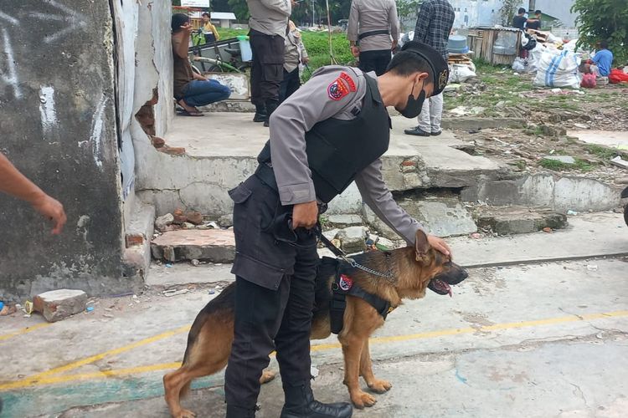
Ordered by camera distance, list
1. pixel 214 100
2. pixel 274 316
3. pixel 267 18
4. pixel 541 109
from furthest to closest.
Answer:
pixel 541 109, pixel 214 100, pixel 267 18, pixel 274 316

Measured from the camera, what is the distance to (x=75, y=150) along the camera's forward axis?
13.4 ft

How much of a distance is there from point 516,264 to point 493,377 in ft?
6.54

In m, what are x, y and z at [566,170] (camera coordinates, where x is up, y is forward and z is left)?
(0.48, 7.16, -3.16)

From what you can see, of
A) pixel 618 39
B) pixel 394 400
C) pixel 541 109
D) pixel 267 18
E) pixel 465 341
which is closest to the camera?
pixel 394 400

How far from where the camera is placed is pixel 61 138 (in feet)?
13.2

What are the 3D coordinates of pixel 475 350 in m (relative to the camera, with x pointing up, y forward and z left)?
(-0.91, 3.68, -1.04)

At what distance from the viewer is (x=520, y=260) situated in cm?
517

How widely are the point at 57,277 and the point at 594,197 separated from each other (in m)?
5.69

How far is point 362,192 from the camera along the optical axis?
9.76 ft

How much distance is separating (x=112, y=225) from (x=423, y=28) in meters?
4.80

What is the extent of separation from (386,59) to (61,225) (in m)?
6.17

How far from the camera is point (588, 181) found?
654 cm

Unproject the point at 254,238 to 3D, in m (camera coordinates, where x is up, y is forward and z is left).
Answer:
(-0.13, 2.44, 0.26)

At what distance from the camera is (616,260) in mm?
5301

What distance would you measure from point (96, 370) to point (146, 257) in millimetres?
1345

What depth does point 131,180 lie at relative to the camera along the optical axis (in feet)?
16.1

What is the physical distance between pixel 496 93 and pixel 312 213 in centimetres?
1302

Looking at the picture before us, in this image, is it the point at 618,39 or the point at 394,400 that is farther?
the point at 618,39

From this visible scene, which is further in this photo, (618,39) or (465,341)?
(618,39)

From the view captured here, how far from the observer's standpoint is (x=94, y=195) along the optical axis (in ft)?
13.7

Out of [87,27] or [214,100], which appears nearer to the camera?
[87,27]

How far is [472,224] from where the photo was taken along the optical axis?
588cm
